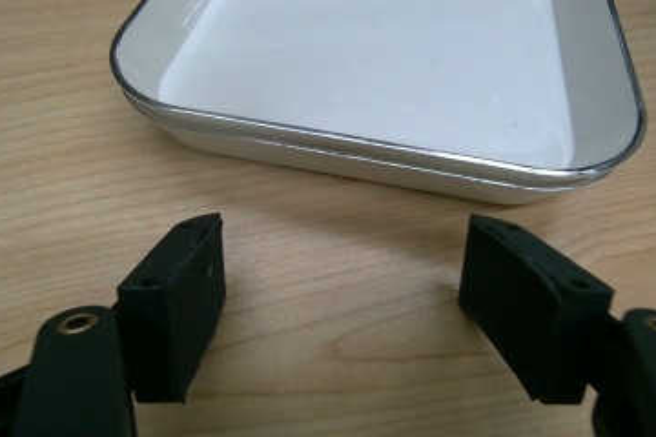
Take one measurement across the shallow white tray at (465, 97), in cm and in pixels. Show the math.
Real span: about 14.4 cm
Edge pixels: (132, 101), (640, 101)
Span in the image = 640 - 132 = 508 px
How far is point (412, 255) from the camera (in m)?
0.120
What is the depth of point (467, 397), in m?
0.101
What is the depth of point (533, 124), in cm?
13.8
